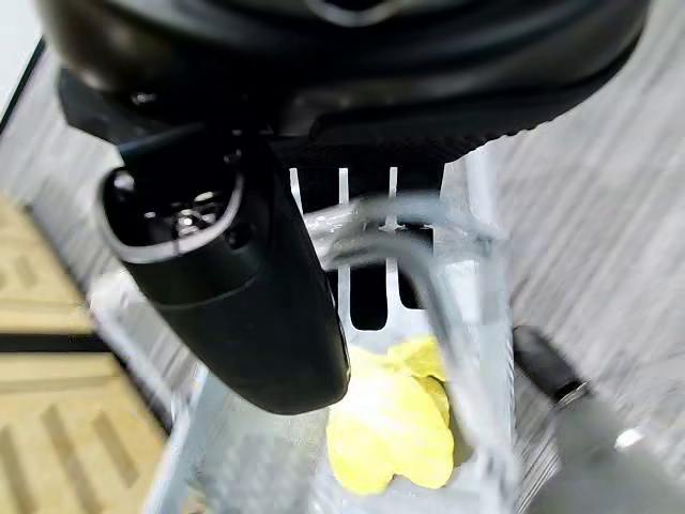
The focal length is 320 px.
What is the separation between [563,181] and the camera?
0.592 metres

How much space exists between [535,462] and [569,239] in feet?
1.237

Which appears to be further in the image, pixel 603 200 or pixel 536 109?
pixel 603 200

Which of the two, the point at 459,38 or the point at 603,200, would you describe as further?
the point at 603,200

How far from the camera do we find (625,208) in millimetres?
541

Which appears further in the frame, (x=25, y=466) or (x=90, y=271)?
(x=90, y=271)

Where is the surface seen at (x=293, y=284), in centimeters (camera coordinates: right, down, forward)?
(-0.9, 0.3, 6.1)

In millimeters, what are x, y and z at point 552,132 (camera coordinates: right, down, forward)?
(403, -258, 619)

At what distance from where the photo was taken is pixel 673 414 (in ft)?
1.516

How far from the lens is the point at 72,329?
111.1cm

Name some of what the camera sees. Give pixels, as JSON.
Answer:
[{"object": "yellow cabbage", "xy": [390, 432]}]

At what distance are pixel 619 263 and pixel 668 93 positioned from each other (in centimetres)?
31.0

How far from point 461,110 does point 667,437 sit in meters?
0.667

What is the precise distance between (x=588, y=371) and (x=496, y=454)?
0.500 meters

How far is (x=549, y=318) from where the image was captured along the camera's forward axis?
559 mm

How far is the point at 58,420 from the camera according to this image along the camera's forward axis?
740 mm

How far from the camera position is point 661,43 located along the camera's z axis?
560 millimetres

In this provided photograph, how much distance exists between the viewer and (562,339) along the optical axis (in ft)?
1.787
